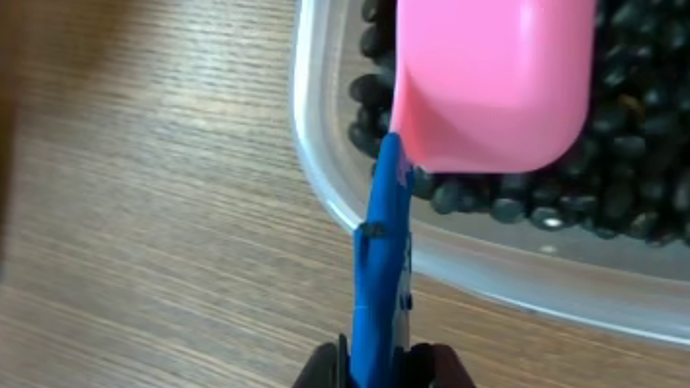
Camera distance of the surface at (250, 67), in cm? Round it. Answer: The surface at (250, 67) has a depth from the camera of 23 centimetres.
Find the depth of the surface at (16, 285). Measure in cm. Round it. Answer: Seen from the camera, the surface at (16, 285) lies at a depth of 28 centimetres.
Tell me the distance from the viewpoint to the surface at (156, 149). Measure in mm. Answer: Measured from the camera, the surface at (156, 149) is 249 millimetres away.
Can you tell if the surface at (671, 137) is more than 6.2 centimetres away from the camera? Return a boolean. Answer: true
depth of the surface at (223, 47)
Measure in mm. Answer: Along the camera's viewing axis, the surface at (223, 47) is 236 millimetres out.
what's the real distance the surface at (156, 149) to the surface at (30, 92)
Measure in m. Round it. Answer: In the real scene, the surface at (156, 149) and the surface at (30, 92) are separated by 0.07 metres, point to point.
